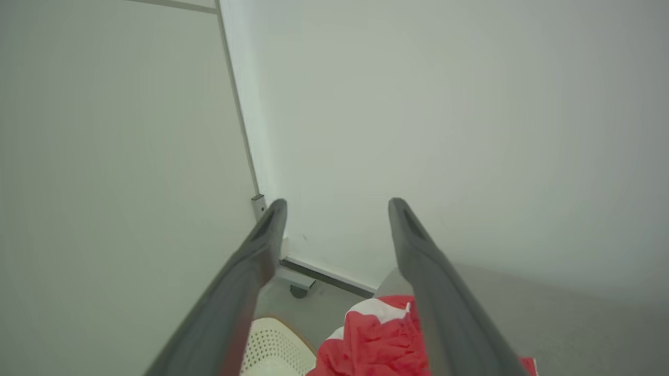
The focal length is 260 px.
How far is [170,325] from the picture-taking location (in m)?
0.644

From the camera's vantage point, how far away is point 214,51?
2.079 feet

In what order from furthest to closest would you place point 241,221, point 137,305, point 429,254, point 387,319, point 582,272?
point 241,221 → point 137,305 → point 582,272 → point 387,319 → point 429,254

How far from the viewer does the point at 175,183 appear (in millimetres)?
611

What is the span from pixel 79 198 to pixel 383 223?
2.159ft

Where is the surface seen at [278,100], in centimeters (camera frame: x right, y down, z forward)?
(-16.4, -28.7, 72.0)

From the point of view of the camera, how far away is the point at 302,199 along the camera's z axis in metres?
0.799

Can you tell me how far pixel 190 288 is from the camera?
683 mm

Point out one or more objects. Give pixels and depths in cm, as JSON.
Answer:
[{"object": "wall", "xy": [470, 131], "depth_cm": 51.4}]

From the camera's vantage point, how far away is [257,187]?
0.849m

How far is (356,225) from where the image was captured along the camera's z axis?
0.730 m

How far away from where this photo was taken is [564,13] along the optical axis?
1.280ft

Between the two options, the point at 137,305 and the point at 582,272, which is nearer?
the point at 582,272

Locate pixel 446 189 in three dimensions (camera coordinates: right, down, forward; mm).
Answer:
(251, -25, 573)

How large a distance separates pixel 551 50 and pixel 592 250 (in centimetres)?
38.6

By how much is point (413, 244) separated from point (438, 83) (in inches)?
20.99

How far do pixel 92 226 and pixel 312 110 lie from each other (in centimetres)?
55.0

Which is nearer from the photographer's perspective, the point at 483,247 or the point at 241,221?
the point at 483,247
